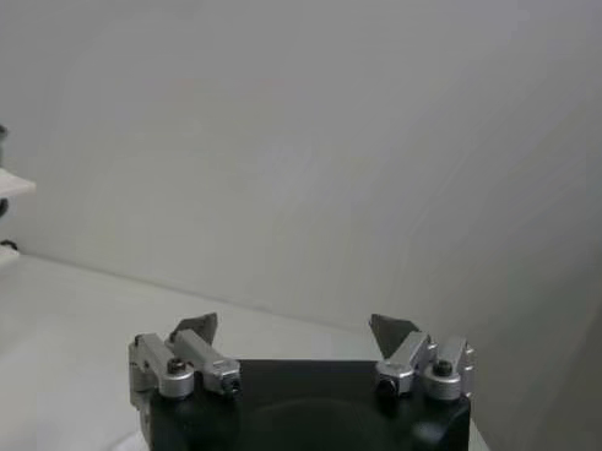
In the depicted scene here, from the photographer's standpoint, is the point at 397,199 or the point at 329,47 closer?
the point at 329,47

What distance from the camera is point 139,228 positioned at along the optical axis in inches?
23.33

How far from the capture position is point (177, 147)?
0.563 meters

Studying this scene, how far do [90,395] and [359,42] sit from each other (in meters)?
0.503

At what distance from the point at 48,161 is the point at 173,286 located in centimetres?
26.5

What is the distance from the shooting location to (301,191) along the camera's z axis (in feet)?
1.856

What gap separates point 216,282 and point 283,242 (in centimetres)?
12.3

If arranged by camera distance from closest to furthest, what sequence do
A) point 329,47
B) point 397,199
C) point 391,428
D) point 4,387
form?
1. point 391,428
2. point 4,387
3. point 329,47
4. point 397,199

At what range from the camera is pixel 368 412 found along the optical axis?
13.6 centimetres

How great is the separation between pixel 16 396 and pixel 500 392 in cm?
63.8

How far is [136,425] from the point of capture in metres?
0.351

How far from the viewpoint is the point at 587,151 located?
530 mm

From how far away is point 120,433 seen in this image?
1.115 ft

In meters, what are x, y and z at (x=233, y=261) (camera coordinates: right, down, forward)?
(-0.102, 0.054, 0.597)

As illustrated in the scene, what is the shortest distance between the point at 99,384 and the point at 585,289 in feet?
2.068

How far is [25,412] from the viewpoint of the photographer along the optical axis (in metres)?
0.333

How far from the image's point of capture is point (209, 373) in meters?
0.142

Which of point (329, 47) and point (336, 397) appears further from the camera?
point (329, 47)

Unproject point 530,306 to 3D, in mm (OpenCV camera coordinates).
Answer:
(326, 116, 590)

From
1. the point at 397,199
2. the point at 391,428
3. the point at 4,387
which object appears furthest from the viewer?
the point at 397,199

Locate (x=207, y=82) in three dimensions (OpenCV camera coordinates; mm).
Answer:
(-128, -194, 540)

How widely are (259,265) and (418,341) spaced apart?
43.2 centimetres

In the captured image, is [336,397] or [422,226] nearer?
[336,397]
